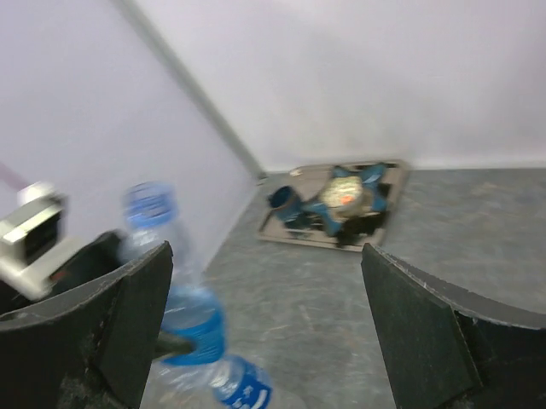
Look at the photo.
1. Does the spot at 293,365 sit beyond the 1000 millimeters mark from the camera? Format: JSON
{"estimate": false}
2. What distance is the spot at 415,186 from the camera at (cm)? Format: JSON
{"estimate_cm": 70.1}
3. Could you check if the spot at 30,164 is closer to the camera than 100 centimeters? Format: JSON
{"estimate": true}
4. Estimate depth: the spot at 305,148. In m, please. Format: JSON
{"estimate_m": 0.919}
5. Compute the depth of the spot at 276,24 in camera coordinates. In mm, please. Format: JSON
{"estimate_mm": 662}
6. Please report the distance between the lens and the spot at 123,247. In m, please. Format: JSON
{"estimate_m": 0.311}
